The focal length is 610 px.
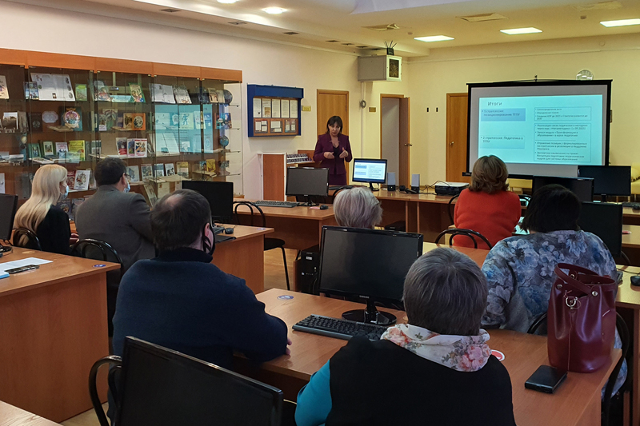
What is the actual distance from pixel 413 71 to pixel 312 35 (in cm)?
379

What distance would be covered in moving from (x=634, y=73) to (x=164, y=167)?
7667 millimetres

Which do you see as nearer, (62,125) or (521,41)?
(62,125)

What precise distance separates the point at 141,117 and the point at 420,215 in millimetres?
3220

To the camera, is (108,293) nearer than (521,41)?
Yes

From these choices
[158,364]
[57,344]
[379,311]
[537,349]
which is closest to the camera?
[158,364]

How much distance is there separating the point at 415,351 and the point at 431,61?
11.0 metres

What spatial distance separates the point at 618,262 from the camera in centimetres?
448

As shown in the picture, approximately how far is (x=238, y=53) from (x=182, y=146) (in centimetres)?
190

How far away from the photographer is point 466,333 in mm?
1391

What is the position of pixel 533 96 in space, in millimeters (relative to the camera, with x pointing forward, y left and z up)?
(8680, -3057, 1675)

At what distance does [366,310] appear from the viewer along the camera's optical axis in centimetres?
254

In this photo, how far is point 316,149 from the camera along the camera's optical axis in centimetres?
786

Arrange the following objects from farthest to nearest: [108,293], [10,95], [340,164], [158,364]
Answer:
[340,164] → [10,95] → [108,293] → [158,364]

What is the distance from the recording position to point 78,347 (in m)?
3.32

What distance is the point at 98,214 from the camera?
3836 millimetres

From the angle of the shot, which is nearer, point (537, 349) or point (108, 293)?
point (537, 349)

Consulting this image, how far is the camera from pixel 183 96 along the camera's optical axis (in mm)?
6918

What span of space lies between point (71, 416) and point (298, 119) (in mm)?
6558

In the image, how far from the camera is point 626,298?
2.76 metres

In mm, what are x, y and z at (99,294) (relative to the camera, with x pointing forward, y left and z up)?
(3428, 1248, -462)

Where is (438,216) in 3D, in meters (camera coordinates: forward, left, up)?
(6.91, -1.36, -0.05)

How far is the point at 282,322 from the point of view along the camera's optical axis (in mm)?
2162
